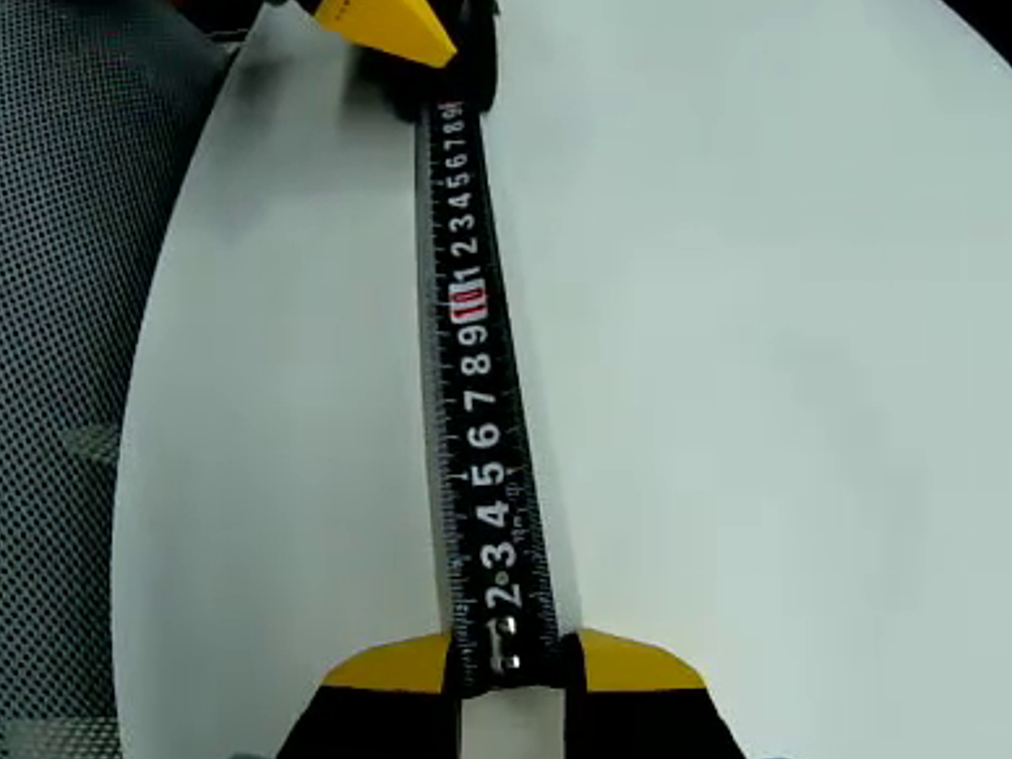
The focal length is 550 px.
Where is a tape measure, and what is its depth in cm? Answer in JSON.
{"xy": [504, 637], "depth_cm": 10.5}
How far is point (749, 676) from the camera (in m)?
0.119
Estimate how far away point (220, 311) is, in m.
0.176
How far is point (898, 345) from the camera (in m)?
0.157
